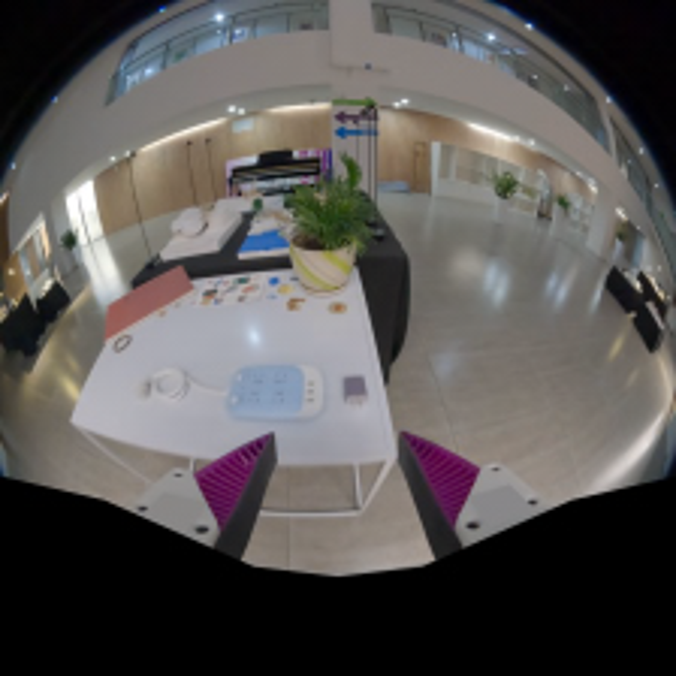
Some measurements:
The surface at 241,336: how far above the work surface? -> 0.0 cm
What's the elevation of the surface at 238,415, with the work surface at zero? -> 2.2 cm
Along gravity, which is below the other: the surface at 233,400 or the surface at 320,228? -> the surface at 233,400
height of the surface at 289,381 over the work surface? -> 3.3 cm
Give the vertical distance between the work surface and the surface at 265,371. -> 3.5 cm
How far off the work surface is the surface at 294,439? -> 0.0 cm
